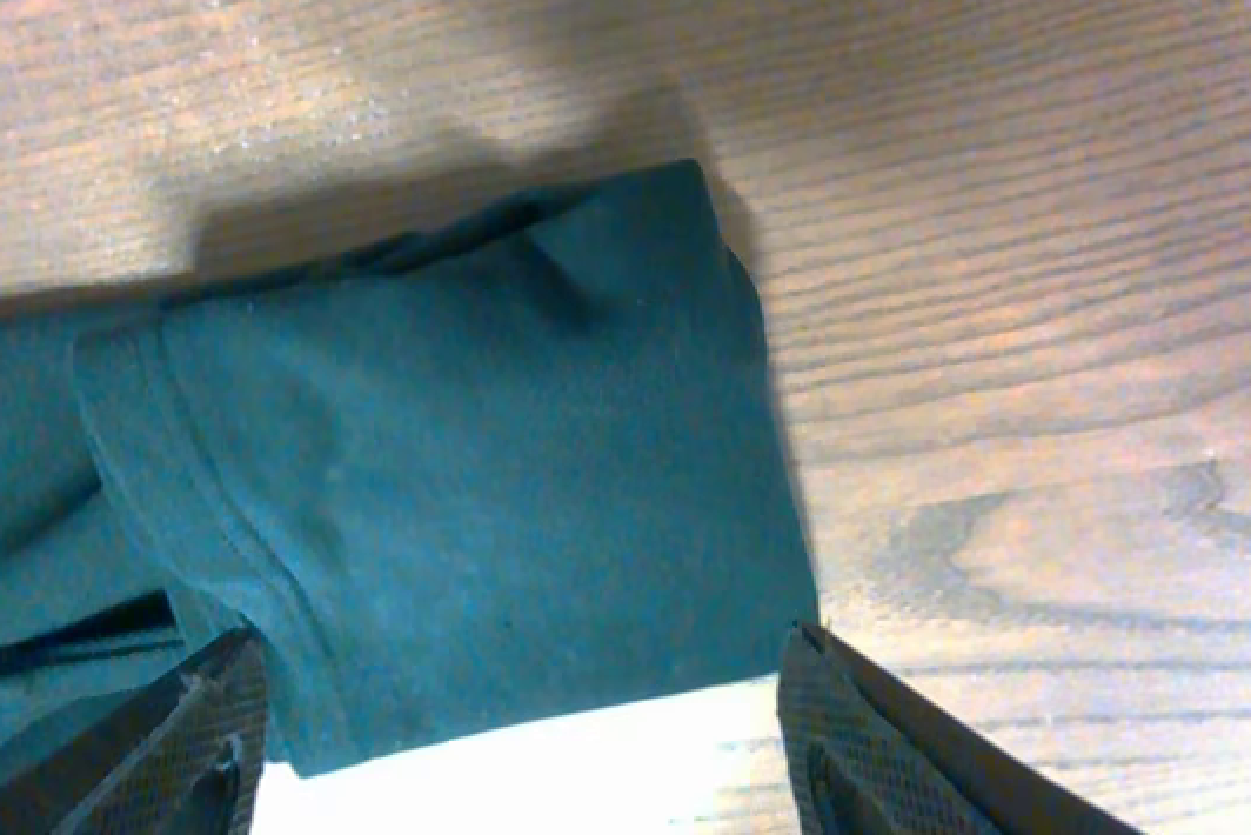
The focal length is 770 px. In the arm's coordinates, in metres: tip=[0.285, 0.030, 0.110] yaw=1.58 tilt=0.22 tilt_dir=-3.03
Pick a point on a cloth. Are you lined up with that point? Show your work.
Cloth: pixel (417, 459)
Going straight down, the gripper lands at: (527, 478)
Gap right in the image ≈ -0.026 m
Gap up in the image ≈ 0.005 m
Image right, in the arm's axes = (cos(yaw), sin(yaw)) = (cos(1.58), sin(1.58)) = (-0.009, 1.000)
Image up, in the arm's axes = (-sin(yaw), cos(yaw)) = (-1.000, -0.009)
Move = gap right × image right + gap up × image up = -0.026 × (-0.009, 1.000) + 0.005 × (-1.000, -0.009) = (-0.005, -0.026) m
Goal = tip + move = (0.285, 0.030) + (-0.005, -0.026) = (0.280, 0.004) m
Distance to move = √((-0.005)² + (-0.026)²) = 0.026 m
Lined up (within 0.02 m)? 0.026 ≥ 0.02, so no
